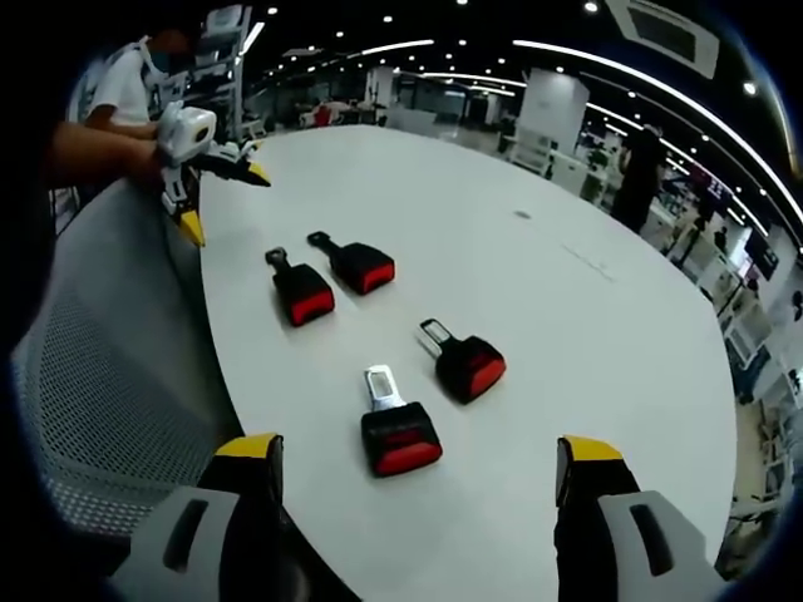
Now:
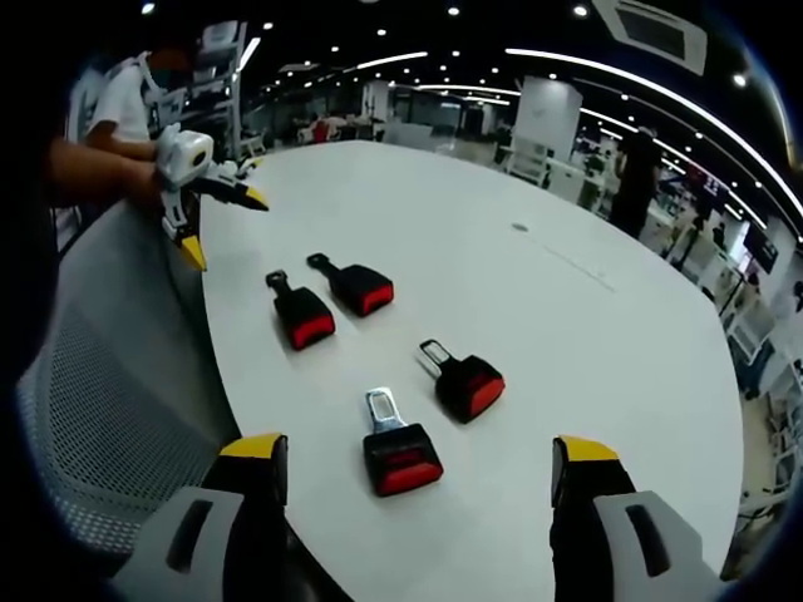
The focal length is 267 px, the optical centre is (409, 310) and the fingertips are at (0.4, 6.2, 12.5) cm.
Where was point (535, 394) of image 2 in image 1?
[535, 378]
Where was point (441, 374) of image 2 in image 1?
[441, 353]
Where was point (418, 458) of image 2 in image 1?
[416, 438]
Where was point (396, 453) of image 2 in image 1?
[394, 432]
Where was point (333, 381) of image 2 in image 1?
[331, 359]
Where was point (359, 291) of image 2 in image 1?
[360, 269]
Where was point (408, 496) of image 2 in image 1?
[406, 477]
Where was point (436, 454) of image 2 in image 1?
[435, 434]
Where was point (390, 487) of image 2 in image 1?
[388, 467]
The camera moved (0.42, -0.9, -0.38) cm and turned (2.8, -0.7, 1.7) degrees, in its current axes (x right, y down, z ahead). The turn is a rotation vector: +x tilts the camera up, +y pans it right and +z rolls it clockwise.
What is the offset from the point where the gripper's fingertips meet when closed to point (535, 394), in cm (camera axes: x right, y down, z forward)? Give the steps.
Match in image 1: (535, 378)
Lens distortion: too large to triangulate
Estimated depth ≈ 24.6 cm
Right of the camera ≈ 13.0 cm
Down from the camera ≈ 8.7 cm
From the fingertips = (right, down, depth) − fingertips = (13.0, 8.7, 24.6) − (0.4, 6.2, 12.5) = (12.6, 2.5, 12.1) cm
Between the fingers? no
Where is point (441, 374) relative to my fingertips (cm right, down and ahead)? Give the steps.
Match in image 1: (441, 353)
Lens distortion: small
Without the rotation = (441, 353) rotated by (-2.8, 0.7, -1.7) degrees = (446, 366)
Parallax in y = 366 − 374 = -8 px, too small to triangulate
Estimated depth ≈ 23.9 cm
Right of the camera ≈ 2.9 cm
Down from the camera ≈ 5.9 cm
From the fingertips = (right, down, depth) − fingertips = (2.9, 5.9, 23.9) − (0.4, 6.2, 12.5) = (2.5, -0.3, 11.4) cm
Between the fingers? no
